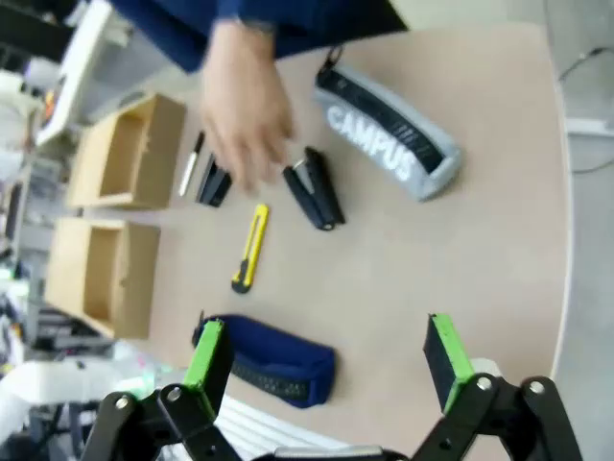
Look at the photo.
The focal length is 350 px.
The image puts pixel (x=294, y=91) at a depth of 22 inches.
The depth at pixel (x=233, y=260) is 23 inches.
The straight-line distance between pixel (x=507, y=35) and pixel (x=241, y=23) is 14 inches.
The real-world distance between pixel (x=372, y=128) and pixel (x=233, y=260) is approximately 12 inches.
Pixel (x=372, y=128) has a depth from the camera of 17 inches.
In camera coordinates, pixel (x=586, y=291) has a depth of 37 inches.
The straight-line distance between pixel (x=294, y=91) and pixel (x=514, y=102) is 14 inches.
The image puts pixel (x=507, y=35) at a depth of 15 inches.
